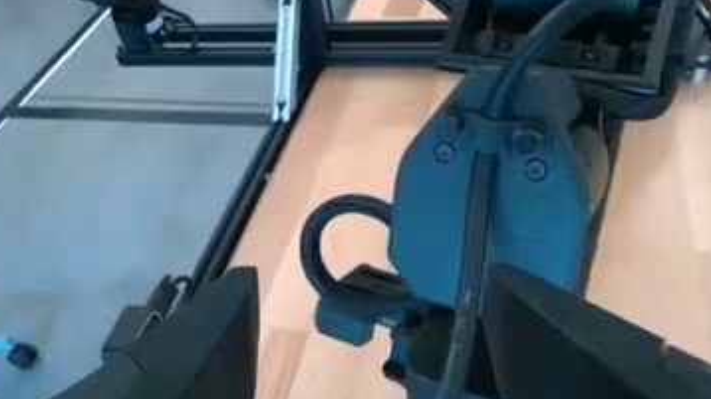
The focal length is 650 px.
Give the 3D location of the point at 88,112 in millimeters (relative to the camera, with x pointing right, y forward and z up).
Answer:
(-1048, 2432, 342)

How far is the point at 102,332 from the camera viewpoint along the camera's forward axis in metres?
1.626

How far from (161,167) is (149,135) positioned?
0.214m

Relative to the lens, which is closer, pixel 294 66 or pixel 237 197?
pixel 237 197

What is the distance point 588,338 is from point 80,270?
75.52 inches

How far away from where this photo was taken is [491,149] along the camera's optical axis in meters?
0.188

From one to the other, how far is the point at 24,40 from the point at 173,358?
344.0 cm

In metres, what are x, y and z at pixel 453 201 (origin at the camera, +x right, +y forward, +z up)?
(0.029, 0.196, 0.000)

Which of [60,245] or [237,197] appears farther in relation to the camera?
[60,245]

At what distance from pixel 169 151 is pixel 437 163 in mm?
2071

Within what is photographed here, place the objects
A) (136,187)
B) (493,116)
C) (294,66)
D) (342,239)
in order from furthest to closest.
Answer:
(136,187) > (294,66) > (342,239) > (493,116)

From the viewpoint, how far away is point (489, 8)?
0.820ft

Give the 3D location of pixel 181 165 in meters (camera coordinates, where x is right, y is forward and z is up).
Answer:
(-0.578, 2.084, 0.112)

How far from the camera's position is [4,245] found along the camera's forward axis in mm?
1948

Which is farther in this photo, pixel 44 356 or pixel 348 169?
pixel 44 356

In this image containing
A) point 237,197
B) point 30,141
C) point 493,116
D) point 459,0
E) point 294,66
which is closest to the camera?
point 493,116

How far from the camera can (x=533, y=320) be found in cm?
9.2

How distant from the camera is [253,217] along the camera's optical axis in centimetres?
61.5

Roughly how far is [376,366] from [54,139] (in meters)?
2.211

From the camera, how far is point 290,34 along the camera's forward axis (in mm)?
718

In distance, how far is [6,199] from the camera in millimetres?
2120

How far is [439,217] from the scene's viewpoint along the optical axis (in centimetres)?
19.9

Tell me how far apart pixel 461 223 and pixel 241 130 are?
200.8cm
